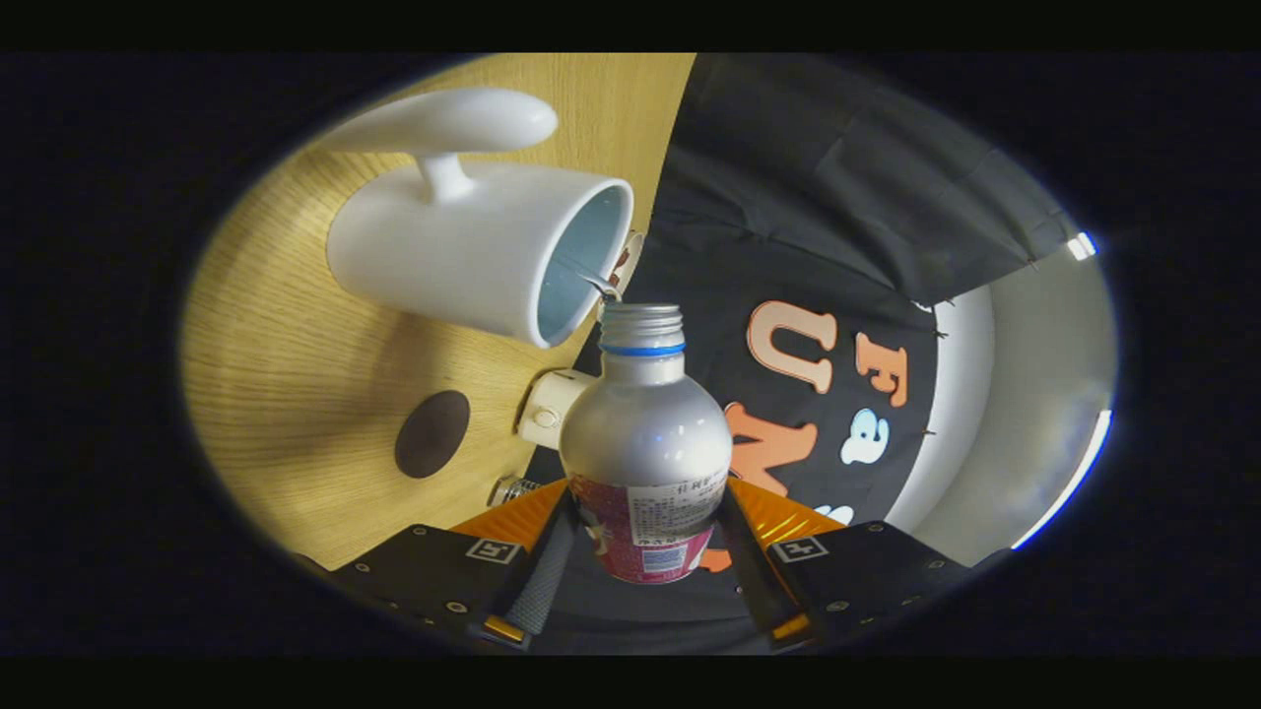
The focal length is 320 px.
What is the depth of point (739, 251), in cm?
73.4
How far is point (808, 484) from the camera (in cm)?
71.6
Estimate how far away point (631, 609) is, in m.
0.684
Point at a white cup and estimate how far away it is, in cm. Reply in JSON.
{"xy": [457, 244], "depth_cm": 5.7}
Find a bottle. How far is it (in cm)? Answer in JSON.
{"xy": [645, 434], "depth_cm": 9.7}
